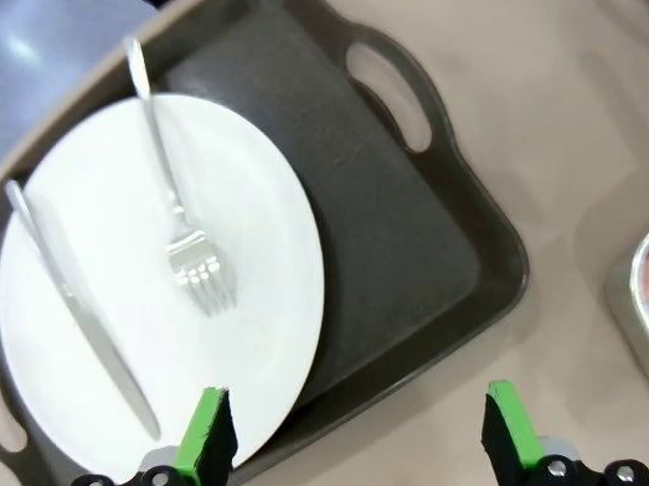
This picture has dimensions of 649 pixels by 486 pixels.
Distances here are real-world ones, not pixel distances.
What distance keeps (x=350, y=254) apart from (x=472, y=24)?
0.594ft

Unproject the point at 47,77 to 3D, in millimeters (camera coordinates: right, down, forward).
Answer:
(-1055, -640, 1412)

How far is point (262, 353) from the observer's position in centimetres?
24.8

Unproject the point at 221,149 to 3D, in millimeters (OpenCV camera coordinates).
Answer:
(-63, -57, 266)

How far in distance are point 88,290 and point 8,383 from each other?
130mm

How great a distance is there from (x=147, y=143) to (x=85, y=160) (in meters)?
0.052

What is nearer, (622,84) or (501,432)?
(501,432)

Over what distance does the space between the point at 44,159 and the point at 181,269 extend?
6.07 inches

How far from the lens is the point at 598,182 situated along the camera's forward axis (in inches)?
9.66

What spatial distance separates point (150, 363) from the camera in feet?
0.867

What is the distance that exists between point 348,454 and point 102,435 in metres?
0.165

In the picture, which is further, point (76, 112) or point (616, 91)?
point (76, 112)

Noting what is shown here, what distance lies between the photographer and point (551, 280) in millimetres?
243

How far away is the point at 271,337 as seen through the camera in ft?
0.812

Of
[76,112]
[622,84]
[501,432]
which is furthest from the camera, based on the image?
[76,112]

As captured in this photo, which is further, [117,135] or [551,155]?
[117,135]

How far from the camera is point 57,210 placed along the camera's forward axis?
0.287m

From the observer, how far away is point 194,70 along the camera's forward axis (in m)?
0.300

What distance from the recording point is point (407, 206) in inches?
10.22

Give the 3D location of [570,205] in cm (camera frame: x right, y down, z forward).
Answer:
(14.9, -2.5, 24.7)

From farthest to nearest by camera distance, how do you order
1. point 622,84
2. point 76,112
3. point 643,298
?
point 76,112 → point 622,84 → point 643,298

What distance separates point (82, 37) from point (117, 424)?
1655 mm

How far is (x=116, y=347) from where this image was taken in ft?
0.881
